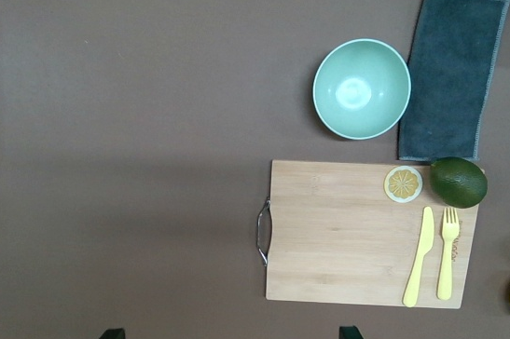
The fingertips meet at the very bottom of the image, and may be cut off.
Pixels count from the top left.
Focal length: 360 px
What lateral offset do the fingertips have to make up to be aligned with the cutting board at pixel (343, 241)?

right 15 cm

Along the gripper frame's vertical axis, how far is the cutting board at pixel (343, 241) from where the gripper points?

down 5 cm

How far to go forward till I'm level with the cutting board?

42 cm

